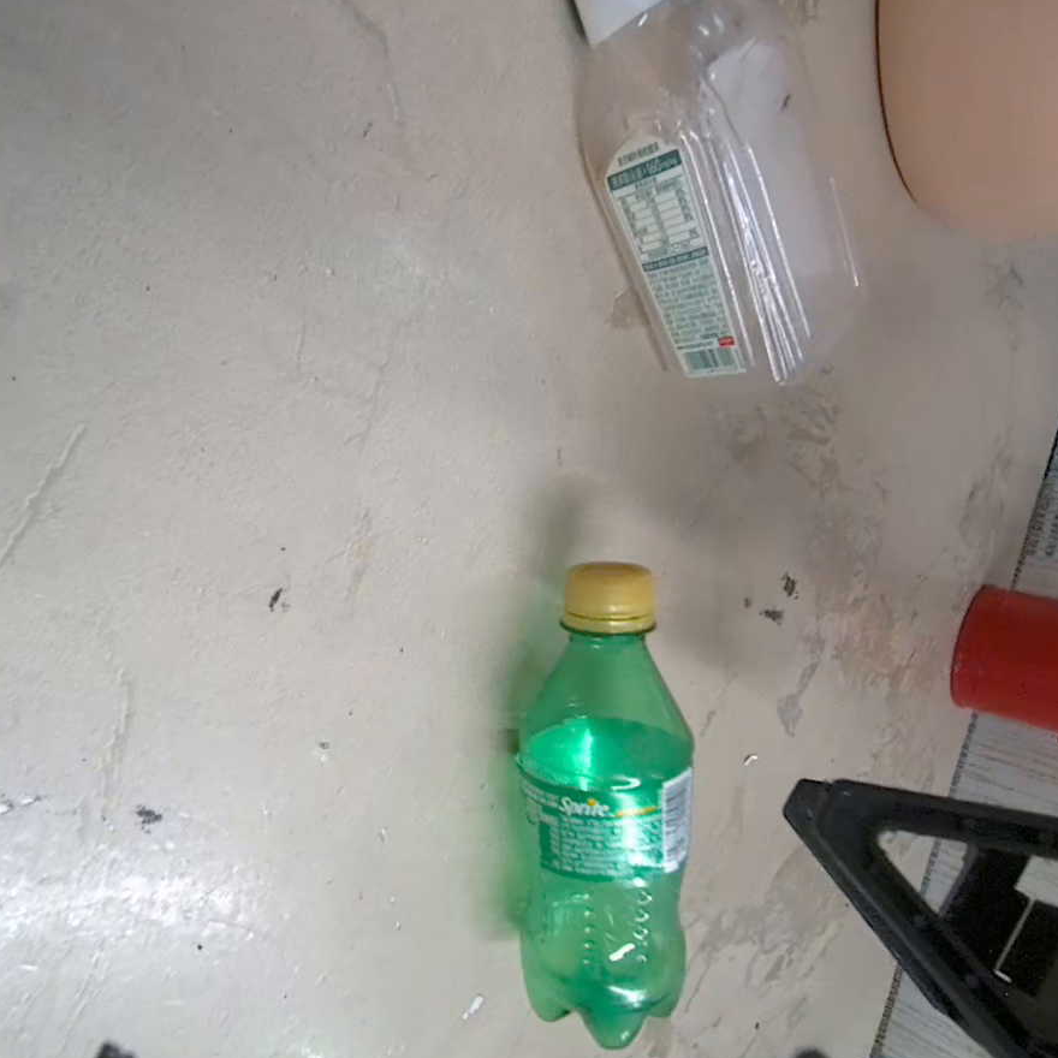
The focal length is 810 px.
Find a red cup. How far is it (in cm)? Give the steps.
Pixel: (1032, 669)
Edges: (1046, 729), (1051, 598)
Apparent span = sqrt((1051 - 1046)^2 + (729 - 598)^2) = 131 px
Physical span ≈ 8.7 cm
Distance = focal length * physical span / apparent span = 810 * 8.7 / 131 = 53.8 cm
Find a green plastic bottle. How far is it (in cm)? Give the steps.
Pixel: (607, 738)
Edges: (596, 1040), (612, 563)
Apparent span = sqrt((612 - 596)^2 + (1040 - 563)^2) = 477 px
Physical span ≈ 15.8 cm
Distance = focal length * physical span / apparent span = 810 * 15.8 / 477 = 26.8 cm
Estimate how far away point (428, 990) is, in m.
0.306
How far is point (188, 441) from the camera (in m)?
0.206
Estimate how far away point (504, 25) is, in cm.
24.0
